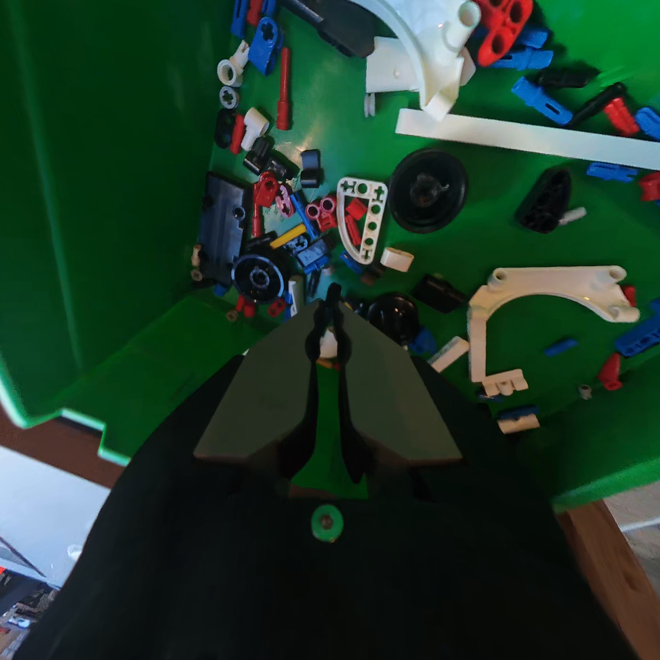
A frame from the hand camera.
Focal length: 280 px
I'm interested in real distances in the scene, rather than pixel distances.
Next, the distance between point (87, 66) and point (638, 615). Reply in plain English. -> ~89.7 centimeters
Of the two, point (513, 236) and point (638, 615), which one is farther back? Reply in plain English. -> Point (638, 615) is more distant.
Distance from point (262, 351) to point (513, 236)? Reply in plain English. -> Estimated: 13.0 centimeters.
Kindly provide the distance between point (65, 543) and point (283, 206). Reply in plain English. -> roughly 62.3 centimeters
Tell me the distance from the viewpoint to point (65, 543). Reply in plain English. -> The camera is 42.9 centimeters from point (65, 543).
